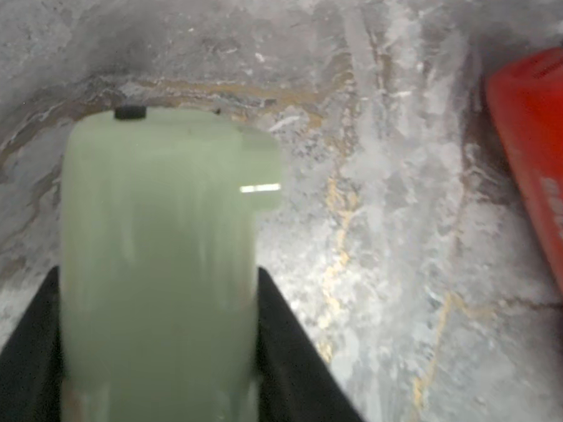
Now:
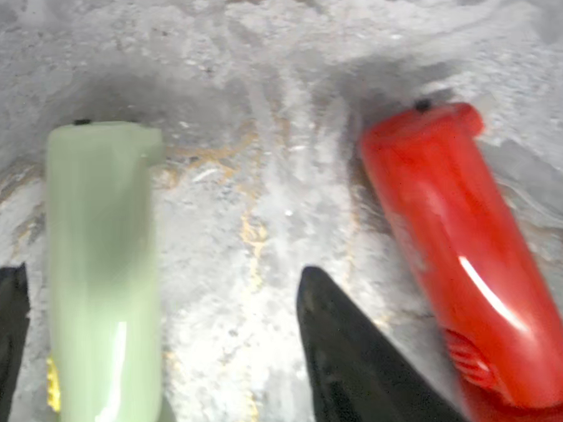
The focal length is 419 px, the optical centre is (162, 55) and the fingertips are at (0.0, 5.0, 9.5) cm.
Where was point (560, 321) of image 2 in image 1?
out of view
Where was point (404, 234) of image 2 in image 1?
[556, 205]
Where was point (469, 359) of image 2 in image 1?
out of view
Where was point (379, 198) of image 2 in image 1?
[513, 160]
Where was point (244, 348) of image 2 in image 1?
[324, 341]
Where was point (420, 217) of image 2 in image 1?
out of view
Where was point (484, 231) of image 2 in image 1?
out of view
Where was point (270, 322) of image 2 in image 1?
[358, 310]
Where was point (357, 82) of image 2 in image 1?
[479, 14]
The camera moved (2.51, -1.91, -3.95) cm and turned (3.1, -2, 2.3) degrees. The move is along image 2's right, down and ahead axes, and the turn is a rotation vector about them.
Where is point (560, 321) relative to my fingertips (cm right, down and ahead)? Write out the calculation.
Same point in image 1: out of view, so can't triangulate
Depth ~ 13.7 cm
Right of the camera ~ 13.1 cm
Down from the camera ~ 8.2 cm
Offset = (right, down, depth) - fingertips = (13.1, 8.2, 13.7) - (0.0, 5.0, 9.5) = (13.1, 3.2, 4.2) cm
Would the fingertips close on that exact spot? no
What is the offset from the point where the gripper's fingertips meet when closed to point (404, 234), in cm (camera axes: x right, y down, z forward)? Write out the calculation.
Same point in image 1: (556, 205)
Lens distortion: small
Corrected for the turn = (556, 205) rotated by (-3.1, 2, -2.3) degrees = (600, 220)
Disparity in x = 600 - 404 = 196 px
Pixels from centre = 600 - 162 = 438 px
Depth = (focal length * move right - pixels from centre * move ahead) / disparity = (419 * 2.51 - 438 * (-3.95)) / 196 = (1051.69 - (-1730.1)) / 196 = 2781.79 / 196 = 14.2 cm
Right of the camera ~ 8.2 cm
Down from the camera ~ 5.7 cm
Offset = (right, down, depth) - fingertips = (8.2, 5.7, 14.2) - (0.0, 5.0, 9.5) = (8.2, 0.7, 4.7) cm
Would the fingertips close on that exact spot? no
